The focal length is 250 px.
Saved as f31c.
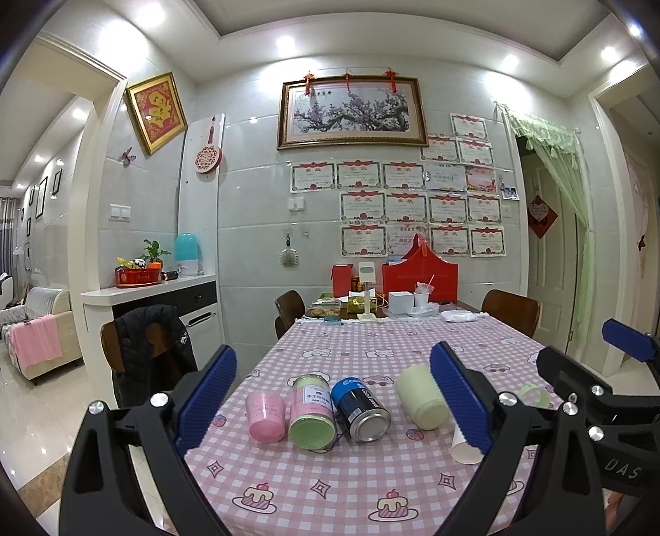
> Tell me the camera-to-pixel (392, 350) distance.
Around 2.2 ft.
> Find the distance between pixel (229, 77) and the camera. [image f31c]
Around 4.8 ft.
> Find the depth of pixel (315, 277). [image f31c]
Around 5.1 ft.
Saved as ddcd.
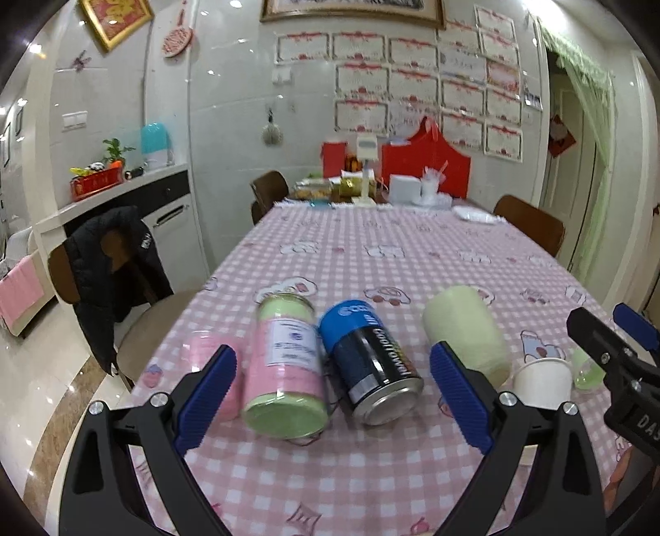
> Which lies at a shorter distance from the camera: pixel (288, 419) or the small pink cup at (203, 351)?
Pixel (288, 419).
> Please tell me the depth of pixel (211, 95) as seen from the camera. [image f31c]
Around 4.9 ft.
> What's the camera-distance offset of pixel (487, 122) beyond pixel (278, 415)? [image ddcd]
Around 2.7 ft.
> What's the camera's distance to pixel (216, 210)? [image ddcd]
Around 4.5 ft.
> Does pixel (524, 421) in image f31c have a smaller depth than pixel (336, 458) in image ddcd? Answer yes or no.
Yes.
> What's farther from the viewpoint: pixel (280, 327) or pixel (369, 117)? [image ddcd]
Pixel (369, 117).
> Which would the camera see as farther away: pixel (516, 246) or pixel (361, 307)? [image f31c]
Pixel (516, 246).
